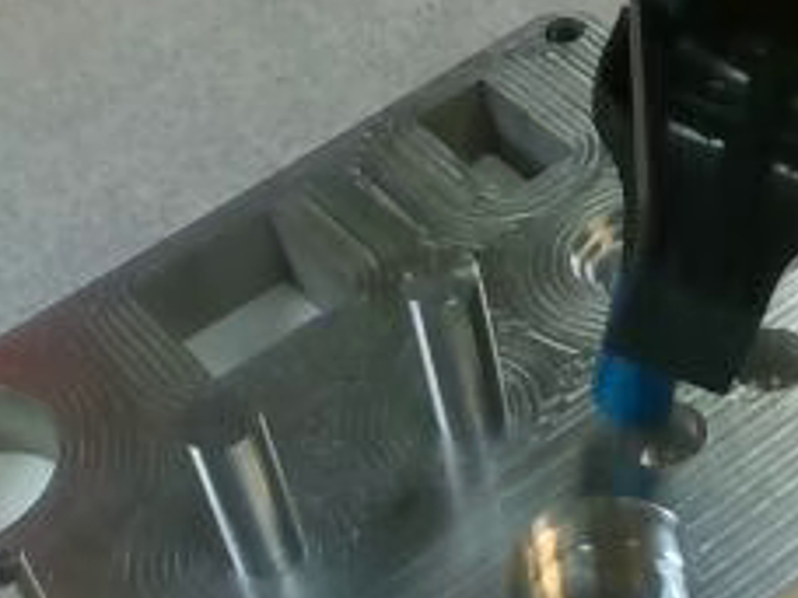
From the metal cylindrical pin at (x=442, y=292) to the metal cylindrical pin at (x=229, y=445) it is 0.05 meters.
